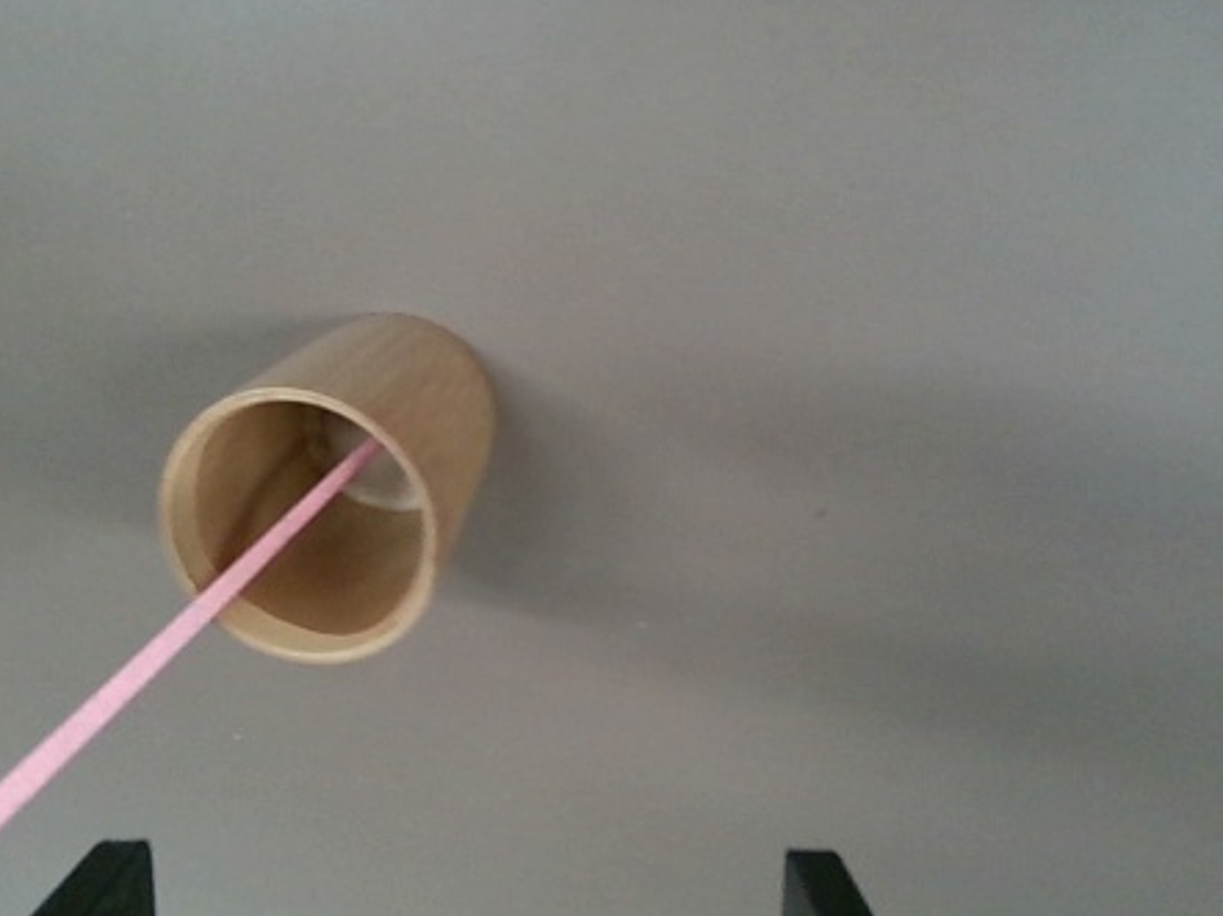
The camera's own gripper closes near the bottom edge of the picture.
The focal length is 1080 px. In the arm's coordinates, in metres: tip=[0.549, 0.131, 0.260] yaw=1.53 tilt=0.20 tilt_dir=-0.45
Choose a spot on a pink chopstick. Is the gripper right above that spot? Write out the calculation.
Pink chopstick: pixel (103, 707)
Going straight down, the gripper lands at: (567, 437)
Gap right in the picture ≈ -0.112 m
Gap up in the picture ≈ -0.030 m
Picture right, in the arm's axes = (cos(yaw), sin(yaw)) = (cos(1.53), sin(1.53)) = (0.041, 0.999)
Picture up, in the arm's axes = (-sin(yaw), cos(yaw)) = (-0.999, 0.041)
Move = gap right × picture right + gap up × picture up = -0.112 × (0.041, 0.999) + (-0.030) × (-0.999, 0.041) = (0.025, -0.113) m
New position = tip + move = (0.549, 0.131) + (0.025, -0.113) = (0.574, 0.018) m
Length of the move = √(0.025² + (-0.113)²) = 0.116 m
Lined up (within 0.02 m)? 0.116 ≥ 0.02, so no
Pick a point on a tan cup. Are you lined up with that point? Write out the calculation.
Tan cup: pixel (391, 374)
Going straight down, the gripper lands at: (567, 437)
Gap right in the picture ≈ -0.049 m
Gap up in the picture ≈ 0.041 m
Picture right, in the arm's axes = (cos(yaw), sin(yaw)) = (cos(1.53), sin(1.53)) = (0.041, 0.999)
Picture up, in the arm's axes = (-sin(yaw), cos(yaw)) = (-0.999, 0.041)
Move = gap right × picture right + gap up × picture up = -0.049 × (0.041, 0.999) + 0.041 × (-0.999, 0.041) = (-0.043, -0.047) m
New position = tip + move = (0.549, 0.131) + (-0.043, -0.047) = (0.506, 0.084) m
Length of the move = √((-0.043)² + (-0.047)²) = 0.064 m
Lined up (within 0.02 m)? 0.064 ≥ 0.02, so no
